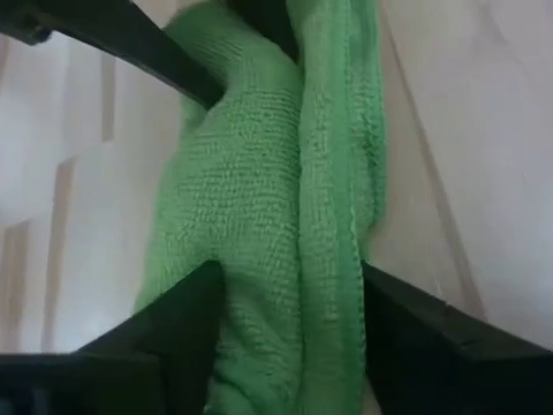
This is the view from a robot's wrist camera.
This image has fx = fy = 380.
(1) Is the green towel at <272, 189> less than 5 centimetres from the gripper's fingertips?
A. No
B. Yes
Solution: B
